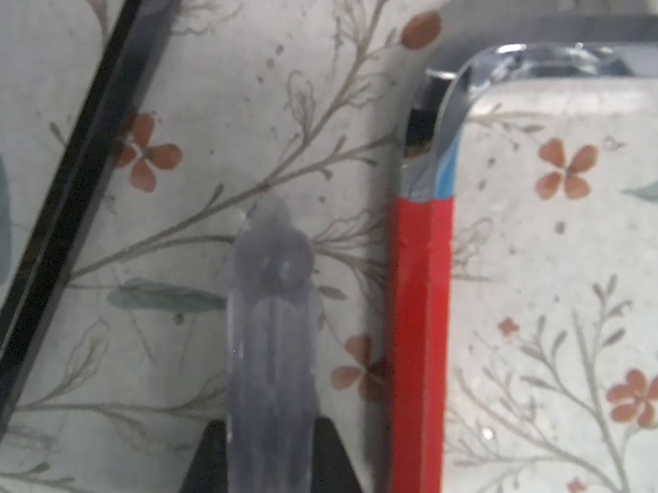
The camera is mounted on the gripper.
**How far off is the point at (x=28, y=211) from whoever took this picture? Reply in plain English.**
Relative to the camera, the point at (x=28, y=211) sits at a depth of 8.3cm.

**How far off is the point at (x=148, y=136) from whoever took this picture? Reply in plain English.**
Relative to the camera, the point at (x=148, y=136) sits at a depth of 8.3cm.

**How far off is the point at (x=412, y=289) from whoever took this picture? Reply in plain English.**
Relative to the camera, the point at (x=412, y=289) sits at a depth of 8.7cm.

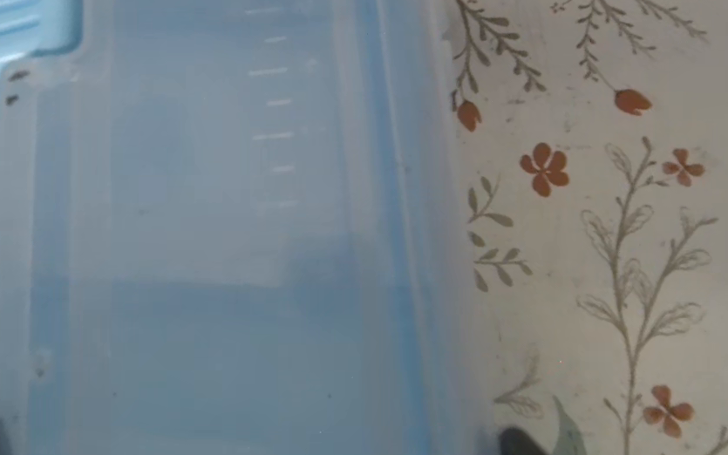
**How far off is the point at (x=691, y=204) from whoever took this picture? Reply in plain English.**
Relative to the camera, the point at (x=691, y=204) sits at a depth of 22.7cm.

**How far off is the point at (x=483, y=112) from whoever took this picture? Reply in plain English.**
Relative to the camera, the point at (x=483, y=112) sits at a depth of 22.5cm.

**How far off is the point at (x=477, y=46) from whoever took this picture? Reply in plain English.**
Relative to the camera, the point at (x=477, y=46) sits at a depth of 22.7cm.

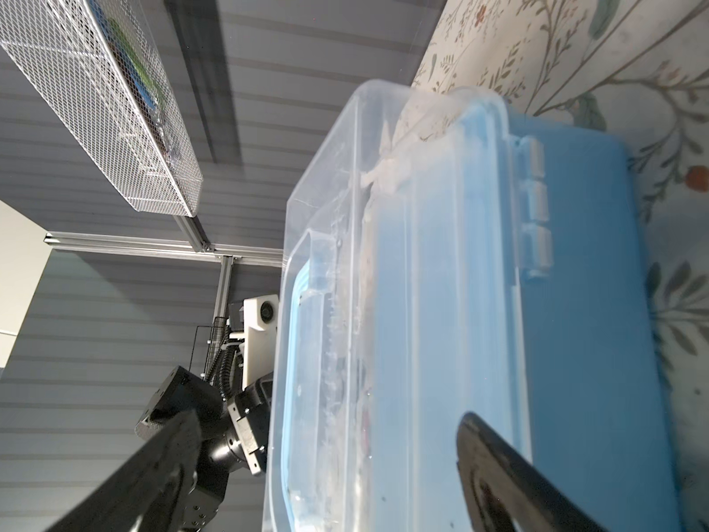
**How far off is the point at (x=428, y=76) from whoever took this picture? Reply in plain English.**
Relative to the camera, the point at (x=428, y=76) sits at a depth of 36.7cm.

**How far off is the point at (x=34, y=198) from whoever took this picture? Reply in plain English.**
Relative to the camera, the point at (x=34, y=198) sits at a depth of 68.4cm.

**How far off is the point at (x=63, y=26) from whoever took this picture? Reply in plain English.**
Relative to the camera, the point at (x=63, y=26) sits at a depth of 25.6cm.

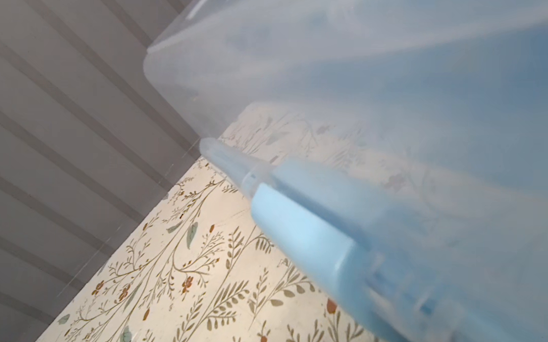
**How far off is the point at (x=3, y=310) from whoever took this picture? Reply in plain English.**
Relative to the camera, the point at (x=3, y=310) sits at a depth of 45.6cm.

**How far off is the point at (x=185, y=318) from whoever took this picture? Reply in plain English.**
Relative to the camera, the point at (x=185, y=318) sits at a depth of 24.8cm.

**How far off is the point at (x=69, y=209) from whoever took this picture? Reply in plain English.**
Relative to the camera, the point at (x=69, y=209) sits at a depth of 45.8cm.

